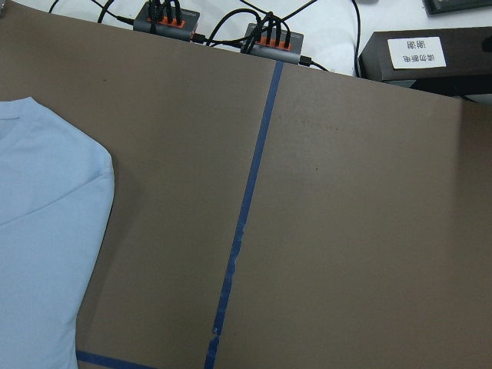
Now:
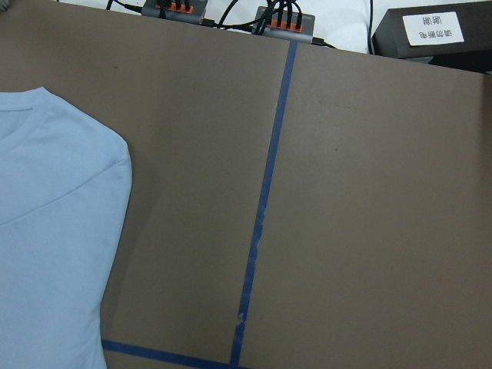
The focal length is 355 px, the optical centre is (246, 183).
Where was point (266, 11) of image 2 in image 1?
[255, 30]
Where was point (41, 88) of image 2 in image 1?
[29, 97]
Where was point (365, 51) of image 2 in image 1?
[351, 72]
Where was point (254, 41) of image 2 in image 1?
[241, 59]
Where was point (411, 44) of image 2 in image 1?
[395, 67]
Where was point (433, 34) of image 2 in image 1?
[417, 58]
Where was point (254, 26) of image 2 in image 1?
[244, 43]
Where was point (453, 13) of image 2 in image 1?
[437, 38]
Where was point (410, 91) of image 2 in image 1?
[391, 114]
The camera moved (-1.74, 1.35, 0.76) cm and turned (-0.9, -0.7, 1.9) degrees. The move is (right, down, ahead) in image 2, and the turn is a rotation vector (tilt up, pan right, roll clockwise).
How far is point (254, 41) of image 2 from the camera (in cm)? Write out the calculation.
In image 1: (241, 59)
Lens distortion: small
Without the rotation = (241, 59) rotated by (0.9, 0.7, -1.9) degrees = (241, 53)
Disparity in x = 241 - 254 = -13 px
Pixels from centre = 241 - 246 = -5 px
Depth = (focal length · move right - pixels from centre · move ahead) / disparity = (355 · (-1.74) - (-5) · 0.76) / (-13) = (-617.7 - (-3.8)) / (-13) = -613.9 / (-13) = 47.2 cm
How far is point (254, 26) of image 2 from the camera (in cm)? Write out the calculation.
In image 1: (244, 43)
Lens distortion: small
Without the rotation = (244, 43) rotated by (0.9, 0.7, -1.9) degrees = (244, 37)
Disparity in y = 37 - 26 = 11 px
Pixels from centre = 37 - 183 = -146 px
Depth = (focal length · move down - pixels from centre · move ahead) / disparity = (355 · 1.35 - (-146) · 0.76) / 11 = (479.25 - (-110.96)) / 11 = 590.21 / 11 = 53.7 cm
